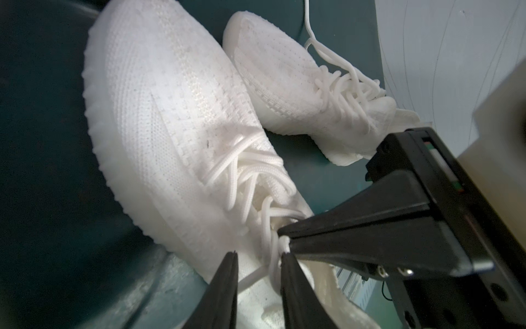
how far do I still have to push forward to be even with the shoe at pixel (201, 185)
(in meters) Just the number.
0.018
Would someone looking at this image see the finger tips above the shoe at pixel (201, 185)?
no
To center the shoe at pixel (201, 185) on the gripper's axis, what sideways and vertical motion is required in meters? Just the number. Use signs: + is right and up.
[-0.031, 0.033]
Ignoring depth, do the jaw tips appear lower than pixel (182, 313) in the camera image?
no
